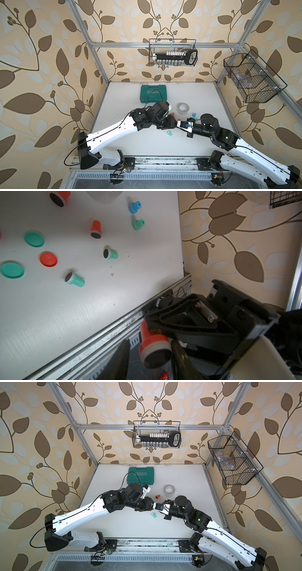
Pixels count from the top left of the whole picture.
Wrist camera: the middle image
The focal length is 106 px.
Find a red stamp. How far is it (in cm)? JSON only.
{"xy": [151, 341], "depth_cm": 8.6}
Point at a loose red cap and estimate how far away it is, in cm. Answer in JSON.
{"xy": [48, 258], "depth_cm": 21.8}
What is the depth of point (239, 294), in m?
0.121
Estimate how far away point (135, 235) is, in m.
0.357
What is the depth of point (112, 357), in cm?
7.3
